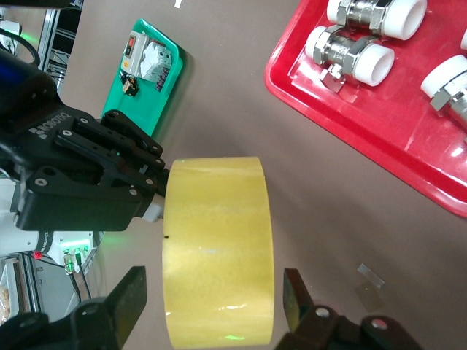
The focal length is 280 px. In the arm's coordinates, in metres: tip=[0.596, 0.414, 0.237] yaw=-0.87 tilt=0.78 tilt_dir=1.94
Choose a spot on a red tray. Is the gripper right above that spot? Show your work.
Red tray: pixel (388, 120)
Spot straight below the gripper: (362, 239)
Gap right in the image ≈ 0.039 m
Gap up in the image ≈ 0.140 m
Image right, in the arm's axes = (cos(yaw), sin(yaw)) = (cos(-0.87), sin(-0.87)) = (0.645, -0.764)
Image up, in the arm's axes = (-sin(yaw), cos(yaw)) = (0.764, 0.645)
Move = gap right × image right + gap up × image up = 0.039 × (0.645, -0.764) + 0.140 × (0.764, 0.645) = (0.132, 0.061) m
Goal = tip + move = (0.596, 0.414) + (0.132, 0.061) = (0.728, 0.475) m
Length of the move = √(0.132² + 0.061²) = 0.145 m
Lined up (within 0.02 m)? 0.145 ≥ 0.02, so no
